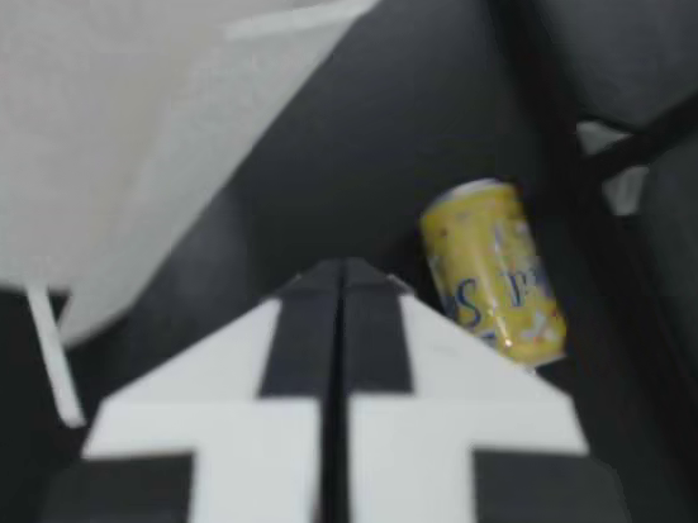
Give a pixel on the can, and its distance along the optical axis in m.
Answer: (504, 276), 0.488 m
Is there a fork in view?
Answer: nope
